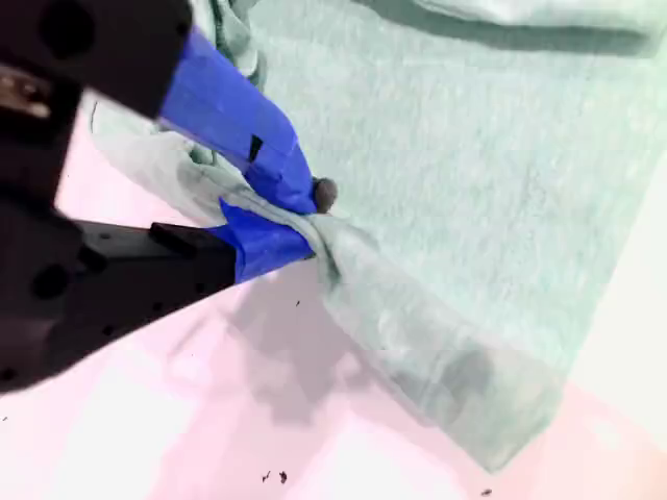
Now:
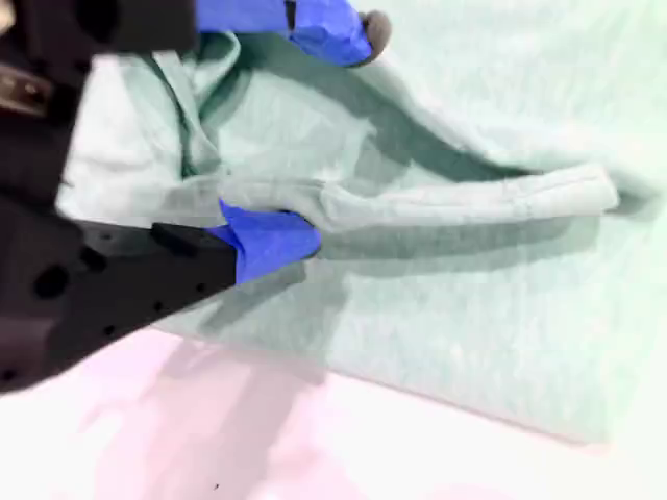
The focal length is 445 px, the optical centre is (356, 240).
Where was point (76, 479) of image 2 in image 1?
[176, 340]
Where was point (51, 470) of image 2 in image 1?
[154, 336]
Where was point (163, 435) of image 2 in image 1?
[237, 298]
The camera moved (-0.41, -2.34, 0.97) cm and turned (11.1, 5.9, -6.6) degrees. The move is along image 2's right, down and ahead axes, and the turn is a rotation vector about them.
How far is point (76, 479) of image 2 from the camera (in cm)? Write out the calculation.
Same point in image 1: (176, 340)
Lens distortion: too large to triangulate
Estimated depth ≈ 18.0 cm
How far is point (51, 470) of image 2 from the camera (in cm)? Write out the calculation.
Same point in image 1: (154, 336)
Lens distortion: too large to triangulate
Estimated depth ≈ 18.6 cm
